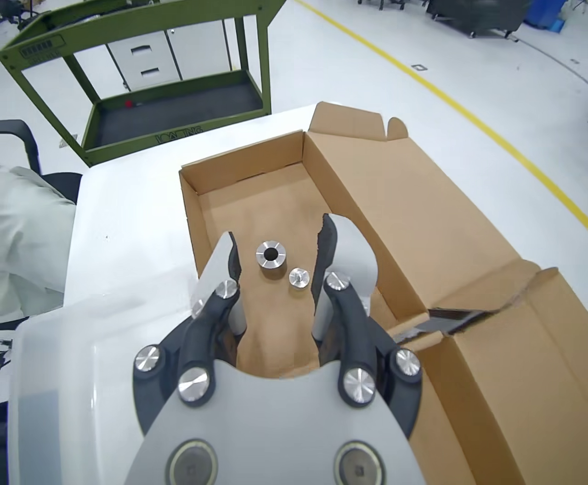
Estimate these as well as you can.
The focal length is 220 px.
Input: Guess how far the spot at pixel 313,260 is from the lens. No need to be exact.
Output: About 32 centimeters from the camera.
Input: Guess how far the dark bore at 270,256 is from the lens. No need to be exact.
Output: About 29 centimeters from the camera.
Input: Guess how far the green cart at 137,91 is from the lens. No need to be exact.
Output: About 86 centimeters from the camera.
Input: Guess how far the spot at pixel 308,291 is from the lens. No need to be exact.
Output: About 30 centimeters from the camera.
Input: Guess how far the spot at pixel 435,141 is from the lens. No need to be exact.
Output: About 129 centimeters from the camera.
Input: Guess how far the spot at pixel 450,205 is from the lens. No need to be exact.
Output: About 36 centimeters from the camera.
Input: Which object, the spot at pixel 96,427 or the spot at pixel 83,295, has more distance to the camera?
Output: It's the spot at pixel 83,295.
